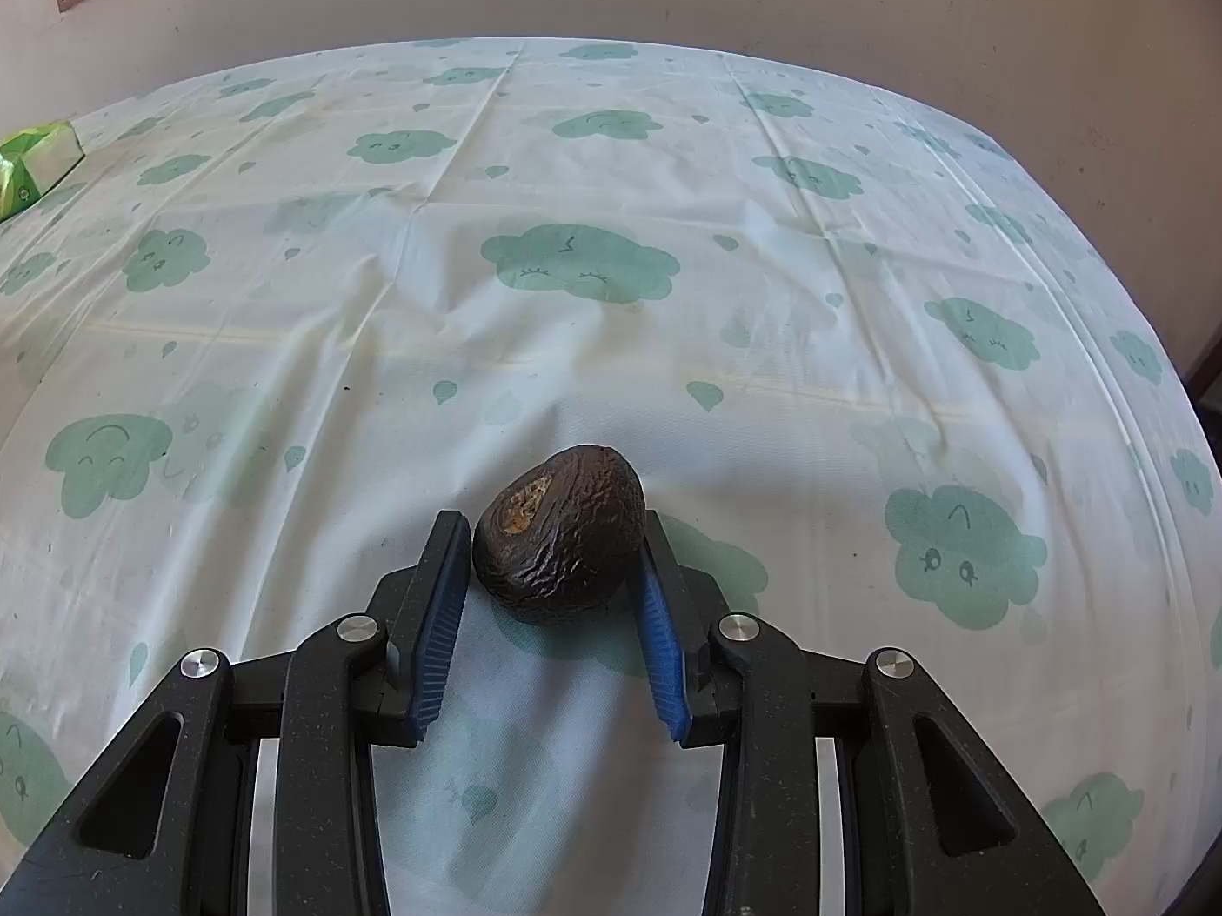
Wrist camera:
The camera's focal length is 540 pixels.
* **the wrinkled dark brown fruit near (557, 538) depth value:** 10 centimetres
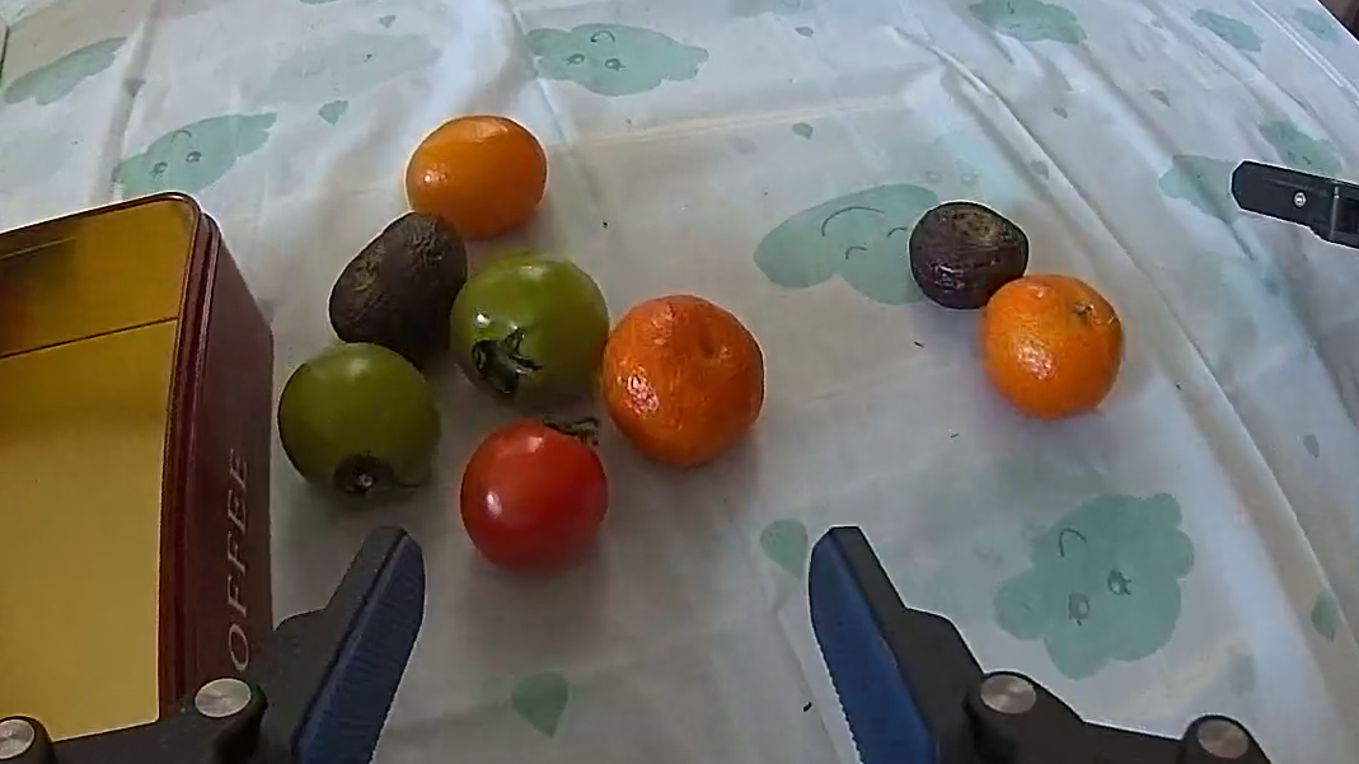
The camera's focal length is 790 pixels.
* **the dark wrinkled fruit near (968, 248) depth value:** 20 centimetres
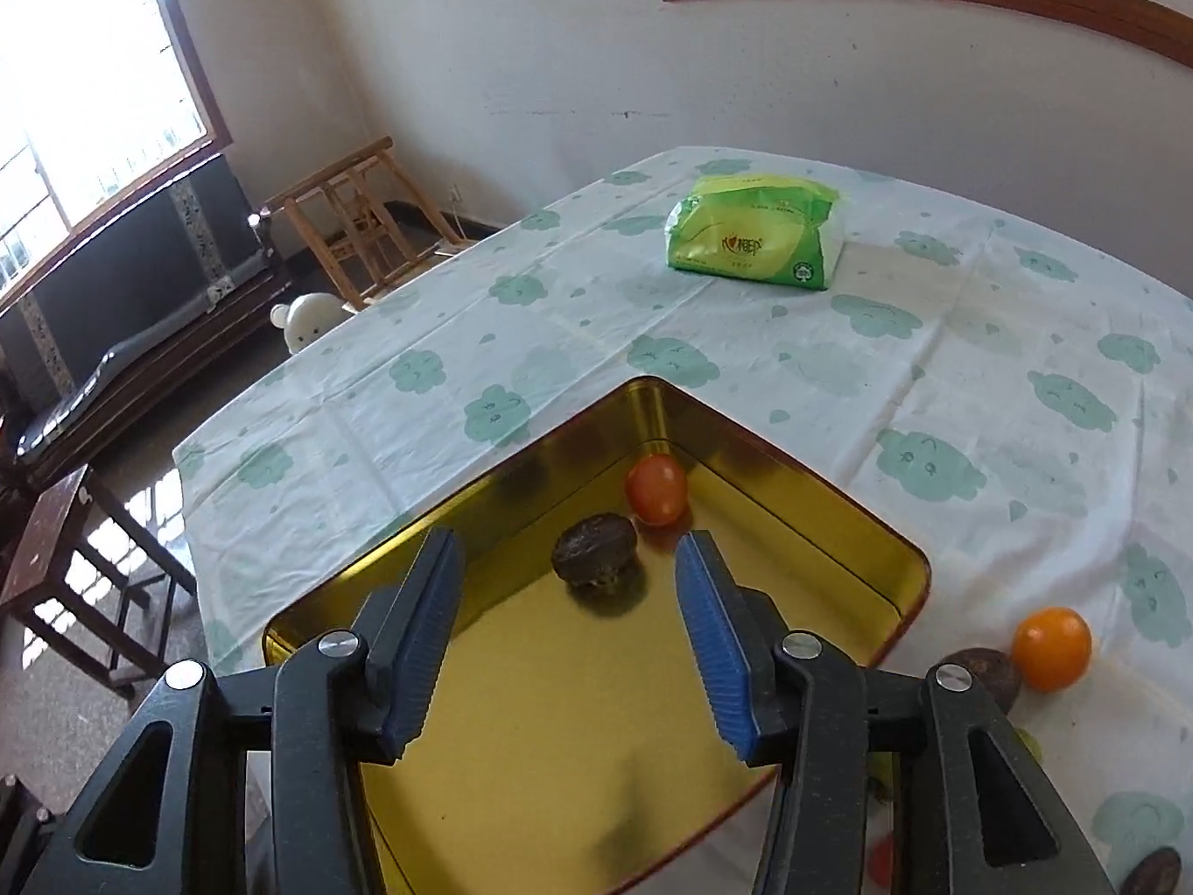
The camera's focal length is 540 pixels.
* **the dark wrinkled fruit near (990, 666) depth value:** 14 centimetres
